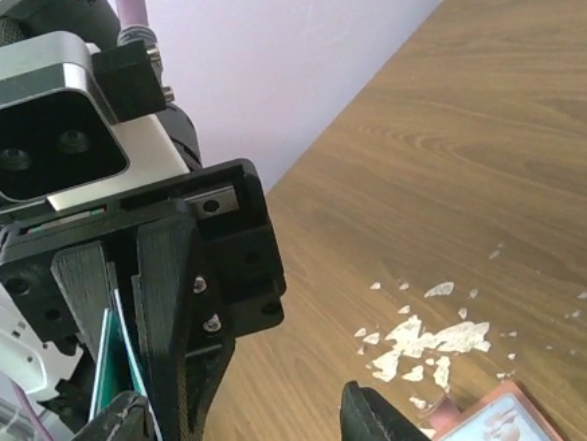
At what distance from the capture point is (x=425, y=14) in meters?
0.895

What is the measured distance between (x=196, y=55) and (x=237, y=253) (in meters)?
0.642

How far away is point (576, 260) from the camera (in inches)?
15.52

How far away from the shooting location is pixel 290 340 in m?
0.547

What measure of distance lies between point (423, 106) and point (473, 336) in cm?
35.8

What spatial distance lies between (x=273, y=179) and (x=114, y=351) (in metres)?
0.748

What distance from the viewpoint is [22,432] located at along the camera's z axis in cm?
81.7

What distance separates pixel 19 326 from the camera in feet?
1.555

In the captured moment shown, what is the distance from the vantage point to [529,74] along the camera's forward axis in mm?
578

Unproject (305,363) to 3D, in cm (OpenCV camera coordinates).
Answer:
(1.1, 13.9, 50.9)

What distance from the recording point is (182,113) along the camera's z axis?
271 mm

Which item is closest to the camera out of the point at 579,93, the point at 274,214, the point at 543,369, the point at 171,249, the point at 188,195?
the point at 171,249

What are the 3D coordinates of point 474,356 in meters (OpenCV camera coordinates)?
(0.133, 0.101, 0.395)

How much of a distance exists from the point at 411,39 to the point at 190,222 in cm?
75.3

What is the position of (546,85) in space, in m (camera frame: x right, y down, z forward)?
(0.250, -0.134, 0.548)

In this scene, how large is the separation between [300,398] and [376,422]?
42.7cm

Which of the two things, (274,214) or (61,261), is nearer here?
(61,261)

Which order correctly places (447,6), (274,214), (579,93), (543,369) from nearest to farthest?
(543,369)
(579,93)
(274,214)
(447,6)

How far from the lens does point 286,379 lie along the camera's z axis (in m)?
0.512

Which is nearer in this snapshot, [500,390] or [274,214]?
[500,390]

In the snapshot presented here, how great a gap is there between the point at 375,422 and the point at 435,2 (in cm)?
93.2

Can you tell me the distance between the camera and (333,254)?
0.601 m

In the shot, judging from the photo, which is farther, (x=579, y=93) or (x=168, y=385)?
(x=579, y=93)
